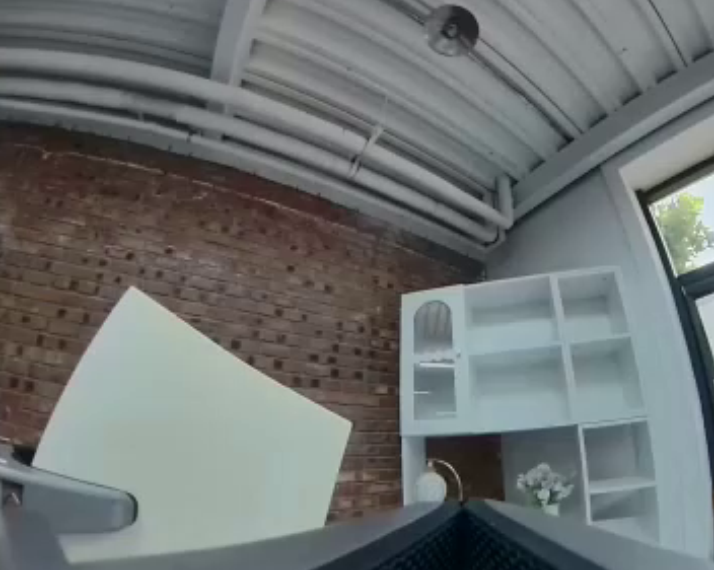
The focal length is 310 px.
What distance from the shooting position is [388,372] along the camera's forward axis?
58.79 inches

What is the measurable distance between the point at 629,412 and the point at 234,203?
1.94m

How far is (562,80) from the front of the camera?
4.154 feet

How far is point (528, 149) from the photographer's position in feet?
5.57

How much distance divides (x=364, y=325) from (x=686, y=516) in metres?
1.71

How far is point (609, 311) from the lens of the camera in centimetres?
105.9

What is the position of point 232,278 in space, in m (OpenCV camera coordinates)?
(-0.550, -0.037, 1.411)

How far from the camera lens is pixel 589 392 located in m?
0.99

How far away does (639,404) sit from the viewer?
0.72 m

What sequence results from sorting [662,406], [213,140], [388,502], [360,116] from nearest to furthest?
[662,406]
[388,502]
[213,140]
[360,116]

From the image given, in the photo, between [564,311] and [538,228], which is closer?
[564,311]

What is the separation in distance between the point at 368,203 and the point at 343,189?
0.558 ft

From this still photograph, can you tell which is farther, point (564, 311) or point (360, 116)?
point (360, 116)

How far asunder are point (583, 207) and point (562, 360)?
3.521ft

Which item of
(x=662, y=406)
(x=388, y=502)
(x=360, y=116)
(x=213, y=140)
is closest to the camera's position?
(x=662, y=406)

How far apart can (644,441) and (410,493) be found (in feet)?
3.11

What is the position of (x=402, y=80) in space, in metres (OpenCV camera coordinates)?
(0.170, -1.072, 1.514)

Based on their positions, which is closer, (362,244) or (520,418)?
(520,418)

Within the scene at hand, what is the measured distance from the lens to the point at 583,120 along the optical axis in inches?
55.74

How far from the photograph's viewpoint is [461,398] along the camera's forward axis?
1051 millimetres

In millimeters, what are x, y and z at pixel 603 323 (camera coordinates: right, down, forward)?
(1092, 133, 1070)

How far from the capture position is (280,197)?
1.70 metres

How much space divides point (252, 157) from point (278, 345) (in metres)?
0.92
